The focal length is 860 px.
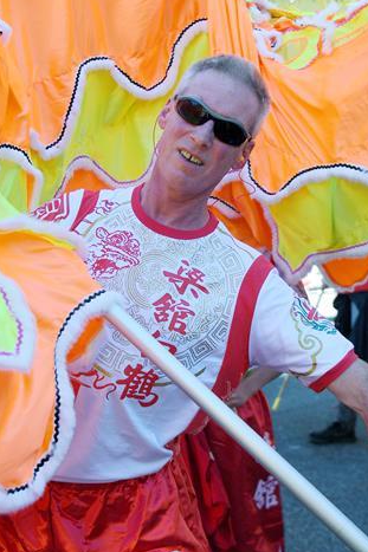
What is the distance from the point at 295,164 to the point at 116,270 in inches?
25.5

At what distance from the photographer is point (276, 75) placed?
2092 millimetres

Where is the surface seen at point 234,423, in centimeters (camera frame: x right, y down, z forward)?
(7, 20, 118)

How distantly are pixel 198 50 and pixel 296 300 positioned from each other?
2.52 ft

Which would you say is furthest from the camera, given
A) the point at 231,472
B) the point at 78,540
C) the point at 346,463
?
the point at 346,463

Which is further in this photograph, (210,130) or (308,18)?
(308,18)

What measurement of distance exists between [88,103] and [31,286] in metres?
0.91

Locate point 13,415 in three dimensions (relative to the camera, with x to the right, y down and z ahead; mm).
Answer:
(-210, 171, 1053)

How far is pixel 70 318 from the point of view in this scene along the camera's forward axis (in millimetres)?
1154

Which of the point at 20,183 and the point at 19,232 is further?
the point at 20,183

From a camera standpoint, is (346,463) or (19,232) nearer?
(19,232)

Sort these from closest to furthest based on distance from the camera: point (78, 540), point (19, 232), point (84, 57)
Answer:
point (19, 232)
point (78, 540)
point (84, 57)

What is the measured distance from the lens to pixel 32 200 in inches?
69.9

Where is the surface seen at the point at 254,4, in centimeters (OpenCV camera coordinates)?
(20, -77, 241)

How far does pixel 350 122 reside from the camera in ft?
6.65

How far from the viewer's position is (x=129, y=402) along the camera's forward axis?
1.49 meters

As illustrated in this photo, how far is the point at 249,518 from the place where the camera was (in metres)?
2.46

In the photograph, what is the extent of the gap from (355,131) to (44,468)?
125 cm

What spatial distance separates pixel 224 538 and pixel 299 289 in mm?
741

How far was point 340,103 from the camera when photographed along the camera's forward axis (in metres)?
2.04

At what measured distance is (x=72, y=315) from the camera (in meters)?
1.16

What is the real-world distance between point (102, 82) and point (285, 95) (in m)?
0.45

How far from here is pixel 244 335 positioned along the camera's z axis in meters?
1.54
